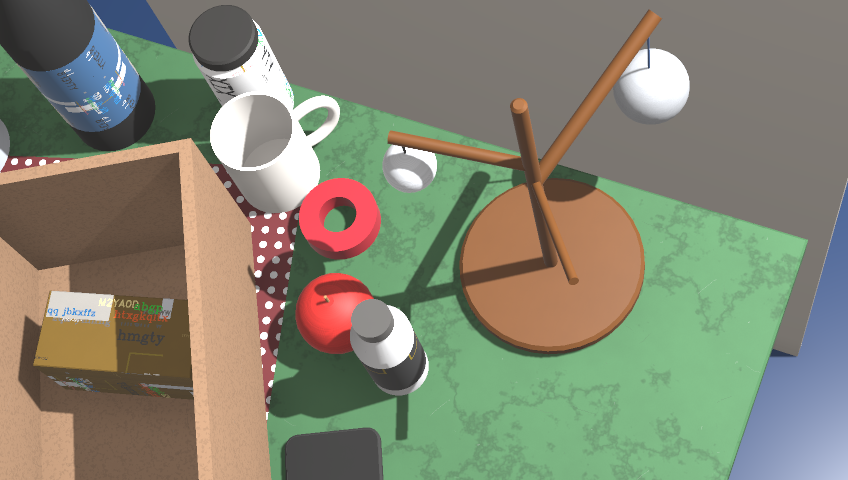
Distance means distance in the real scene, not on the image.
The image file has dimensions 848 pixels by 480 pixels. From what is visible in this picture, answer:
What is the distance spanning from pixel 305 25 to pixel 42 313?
478mm

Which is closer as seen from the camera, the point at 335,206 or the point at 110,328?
the point at 110,328

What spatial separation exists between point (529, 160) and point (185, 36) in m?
0.84

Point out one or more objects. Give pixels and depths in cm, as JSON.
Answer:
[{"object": "bottle", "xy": [388, 347], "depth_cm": 107.4}]

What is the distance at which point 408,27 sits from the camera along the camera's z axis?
1.46m

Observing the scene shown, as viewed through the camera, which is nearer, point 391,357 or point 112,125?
point 391,357

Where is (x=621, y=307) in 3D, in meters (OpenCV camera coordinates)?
(0.157, 0.054, 1.148)

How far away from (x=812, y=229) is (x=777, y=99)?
0.27 meters

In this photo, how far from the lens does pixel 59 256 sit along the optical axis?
4.042 feet

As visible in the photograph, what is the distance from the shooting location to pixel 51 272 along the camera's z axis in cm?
125.1

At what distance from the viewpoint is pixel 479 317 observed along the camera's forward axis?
116.6 cm

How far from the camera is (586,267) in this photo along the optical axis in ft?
3.82

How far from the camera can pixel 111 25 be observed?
228.8cm

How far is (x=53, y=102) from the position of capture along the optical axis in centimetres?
121.3

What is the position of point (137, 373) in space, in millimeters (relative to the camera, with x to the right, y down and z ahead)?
(-224, 104, 1128)

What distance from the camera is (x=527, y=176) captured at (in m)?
1.01

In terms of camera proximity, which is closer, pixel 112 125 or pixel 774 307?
pixel 774 307

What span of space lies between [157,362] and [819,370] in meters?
1.07
